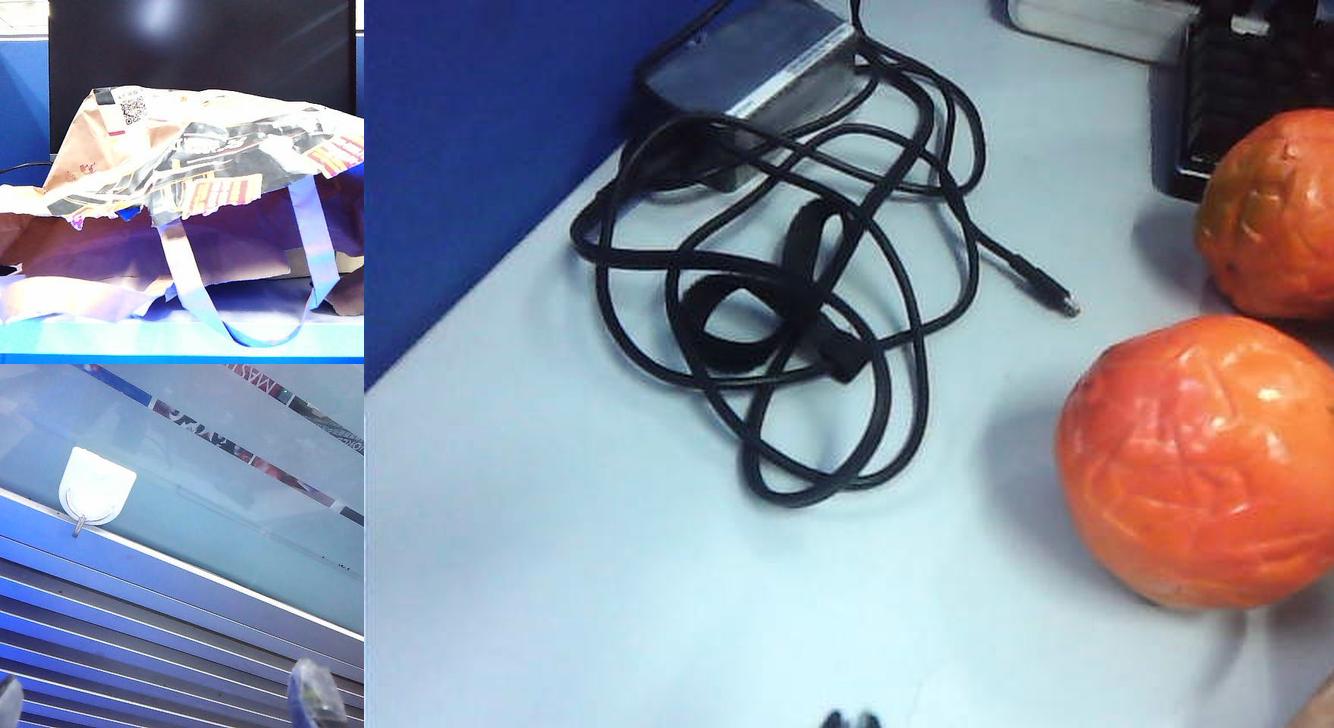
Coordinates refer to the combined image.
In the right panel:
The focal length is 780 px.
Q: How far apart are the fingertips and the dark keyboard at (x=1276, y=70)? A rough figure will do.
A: My estimate: 0.39 metres.
